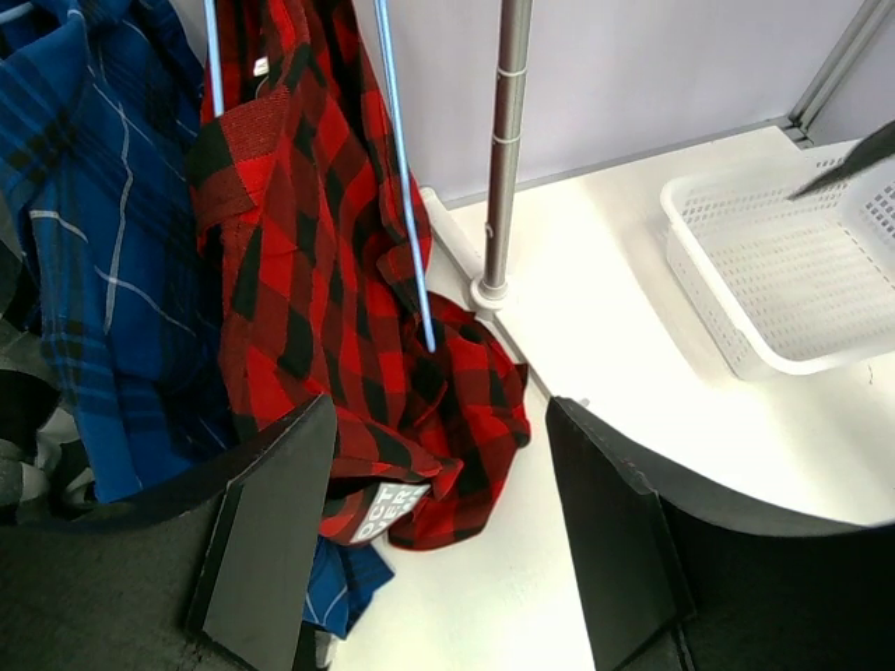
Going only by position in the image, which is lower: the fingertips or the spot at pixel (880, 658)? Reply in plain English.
The spot at pixel (880, 658) is lower in the image.
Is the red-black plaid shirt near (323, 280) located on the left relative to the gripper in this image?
yes
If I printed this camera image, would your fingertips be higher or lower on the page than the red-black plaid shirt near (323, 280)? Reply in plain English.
In the camera image, the fingertips appear lower than the red-black plaid shirt near (323, 280).
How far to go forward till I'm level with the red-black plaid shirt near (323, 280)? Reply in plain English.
The forward offset of the red-black plaid shirt near (323, 280) from the gripper's fingertips along the tool axis is 19.7 cm.
